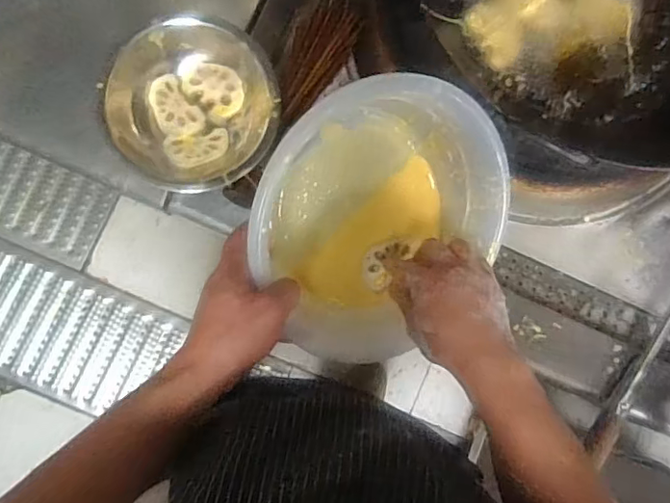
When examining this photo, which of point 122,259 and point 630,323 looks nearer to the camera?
point 630,323

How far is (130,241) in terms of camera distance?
1339 millimetres

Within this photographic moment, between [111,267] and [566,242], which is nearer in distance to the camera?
[566,242]

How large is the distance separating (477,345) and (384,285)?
15.4cm

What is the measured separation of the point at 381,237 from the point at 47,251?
102.2cm

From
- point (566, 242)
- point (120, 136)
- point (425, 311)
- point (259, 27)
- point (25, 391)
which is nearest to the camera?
point (425, 311)

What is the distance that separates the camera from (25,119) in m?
0.649

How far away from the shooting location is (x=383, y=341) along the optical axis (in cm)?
53.9

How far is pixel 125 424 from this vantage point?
0.381 m

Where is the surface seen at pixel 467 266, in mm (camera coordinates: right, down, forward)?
(122, 14, 512)

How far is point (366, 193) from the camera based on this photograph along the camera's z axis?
1.912ft

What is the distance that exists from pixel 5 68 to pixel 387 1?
0.456m

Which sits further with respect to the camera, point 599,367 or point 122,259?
point 122,259

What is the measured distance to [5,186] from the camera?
1319 millimetres

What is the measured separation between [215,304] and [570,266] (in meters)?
0.511

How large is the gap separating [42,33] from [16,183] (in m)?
0.790

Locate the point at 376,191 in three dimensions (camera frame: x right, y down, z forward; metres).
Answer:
(0.044, -0.063, 0.585)

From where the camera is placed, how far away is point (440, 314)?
18.92 inches

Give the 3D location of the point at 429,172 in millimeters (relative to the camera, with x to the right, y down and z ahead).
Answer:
(100, -83, 588)

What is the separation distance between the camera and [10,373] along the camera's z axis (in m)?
1.256

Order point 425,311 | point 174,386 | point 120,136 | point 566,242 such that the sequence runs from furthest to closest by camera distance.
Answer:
1. point 566,242
2. point 120,136
3. point 425,311
4. point 174,386

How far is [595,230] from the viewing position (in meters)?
0.733

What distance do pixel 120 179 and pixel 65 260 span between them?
2.605 ft
